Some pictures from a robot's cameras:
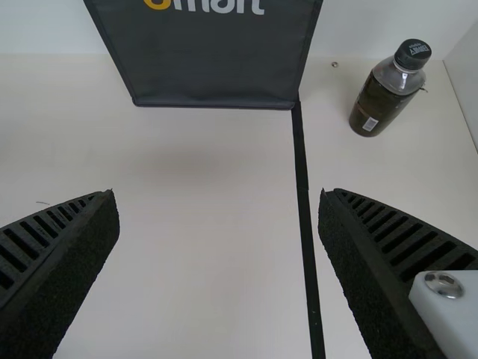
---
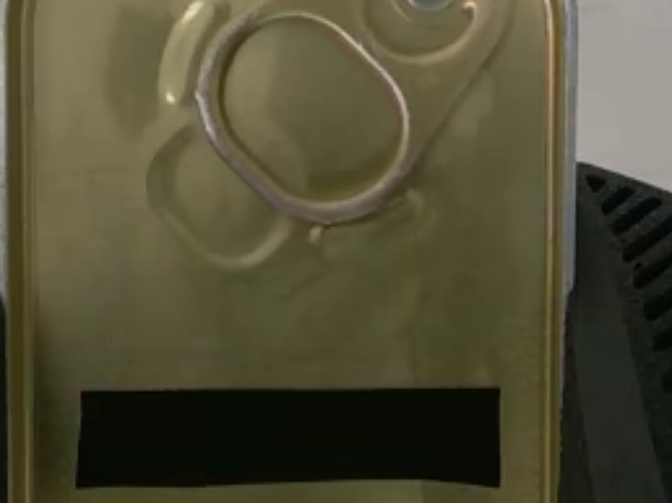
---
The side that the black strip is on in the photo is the left.
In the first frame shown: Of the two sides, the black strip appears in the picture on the right.
